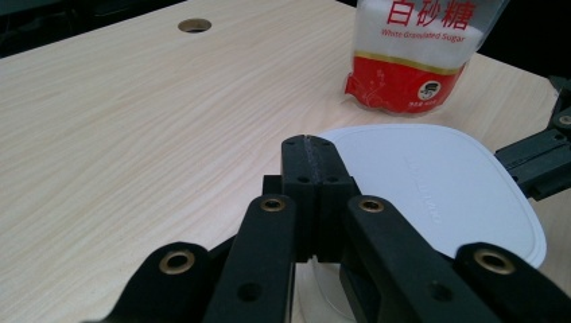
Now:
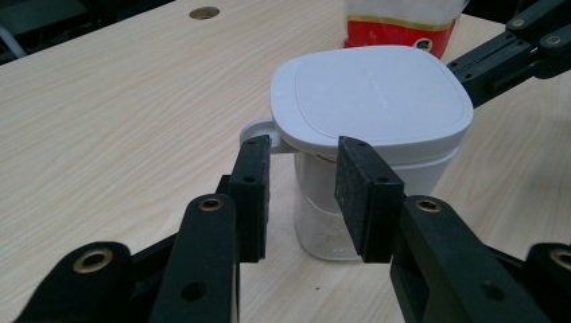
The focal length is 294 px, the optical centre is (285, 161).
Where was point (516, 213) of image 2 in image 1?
hidden
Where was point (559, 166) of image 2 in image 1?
[568, 229]
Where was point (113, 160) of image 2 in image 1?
[87, 205]
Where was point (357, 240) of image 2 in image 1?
on the gripper
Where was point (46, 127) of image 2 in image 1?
[6, 157]
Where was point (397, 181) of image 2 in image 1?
on the gripper
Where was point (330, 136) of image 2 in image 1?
hidden
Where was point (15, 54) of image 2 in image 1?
out of view
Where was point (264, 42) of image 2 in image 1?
[260, 65]
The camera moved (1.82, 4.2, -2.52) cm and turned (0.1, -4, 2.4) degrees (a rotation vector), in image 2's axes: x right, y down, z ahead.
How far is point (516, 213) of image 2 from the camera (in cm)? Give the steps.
Same point in image 1: hidden, so can't triangulate
Depth ≈ 22.1 cm
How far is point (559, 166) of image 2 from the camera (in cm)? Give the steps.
Same point in image 1: (568, 229)
Lens distortion: small
With the camera's turn undone = (568, 229) rotated by (-0.1, 4, -2.4) degrees = (614, 221)
Parallax in x = 614 - 559 = 55 px
Pixels from centre = 614 - 285 = 329 px
Depth = (focal length × move right - pixels from centre × move ahead) / parallax = (294 × 1.82 - 329 × (-2.52)) / 55 = (535.08 - (-829.08)) / 55 = 1364.16 / 55 = 24.8 cm
